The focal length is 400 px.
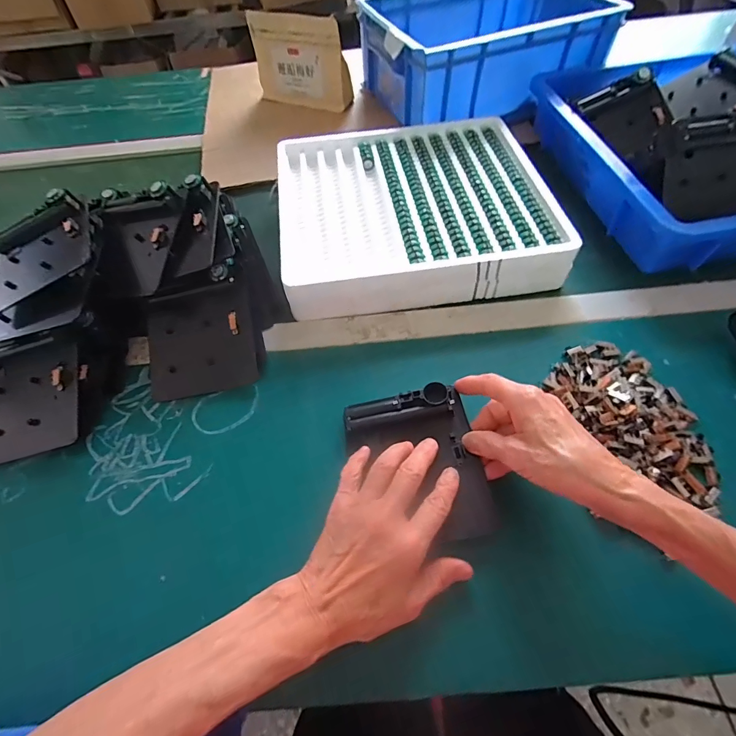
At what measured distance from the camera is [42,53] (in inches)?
65.79

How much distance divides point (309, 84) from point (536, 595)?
2.664 feet

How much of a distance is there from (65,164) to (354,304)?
23.97 inches

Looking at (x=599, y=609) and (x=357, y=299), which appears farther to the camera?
(x=357, y=299)

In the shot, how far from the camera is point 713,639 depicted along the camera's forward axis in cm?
26.8

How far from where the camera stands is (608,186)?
490 millimetres

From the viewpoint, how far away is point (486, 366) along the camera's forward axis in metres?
0.434

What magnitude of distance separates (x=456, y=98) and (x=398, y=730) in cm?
87.9

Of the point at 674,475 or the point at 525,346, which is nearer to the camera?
the point at 674,475

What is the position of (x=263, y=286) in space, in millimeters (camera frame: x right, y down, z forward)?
(-123, -96, 464)

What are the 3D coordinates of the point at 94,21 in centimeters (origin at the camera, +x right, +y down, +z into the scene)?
(-104.9, -132.9, 147.6)

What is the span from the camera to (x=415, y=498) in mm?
301

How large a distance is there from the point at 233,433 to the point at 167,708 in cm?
21.0

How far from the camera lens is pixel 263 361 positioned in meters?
0.417

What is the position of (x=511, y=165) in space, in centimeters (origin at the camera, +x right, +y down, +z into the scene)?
(18.5, -26.1, 51.9)

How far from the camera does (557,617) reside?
30.2cm

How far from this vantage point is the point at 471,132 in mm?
571

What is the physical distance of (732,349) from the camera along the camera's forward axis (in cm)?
40.1

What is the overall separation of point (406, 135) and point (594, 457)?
506mm

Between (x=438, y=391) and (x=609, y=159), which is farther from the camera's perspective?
(x=609, y=159)

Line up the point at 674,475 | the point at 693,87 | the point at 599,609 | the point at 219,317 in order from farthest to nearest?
the point at 693,87 > the point at 219,317 > the point at 674,475 > the point at 599,609

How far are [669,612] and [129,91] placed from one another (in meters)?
1.158

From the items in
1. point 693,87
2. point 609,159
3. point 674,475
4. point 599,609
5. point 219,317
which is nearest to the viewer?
point 599,609
